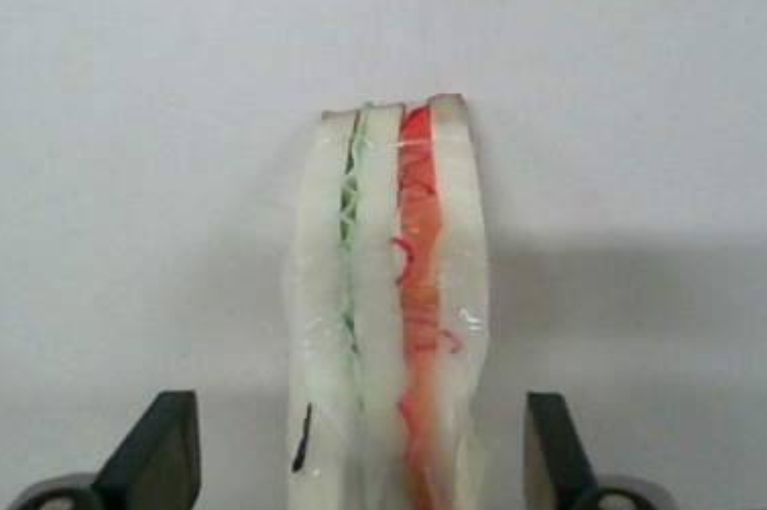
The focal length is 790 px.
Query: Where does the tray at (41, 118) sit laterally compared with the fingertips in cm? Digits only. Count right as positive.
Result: -10.9
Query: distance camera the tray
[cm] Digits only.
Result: 24.9
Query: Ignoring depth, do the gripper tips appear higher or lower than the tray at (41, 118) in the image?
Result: lower
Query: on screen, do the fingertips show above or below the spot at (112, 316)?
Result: below
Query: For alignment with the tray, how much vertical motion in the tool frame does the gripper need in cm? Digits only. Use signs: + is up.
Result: 5.3
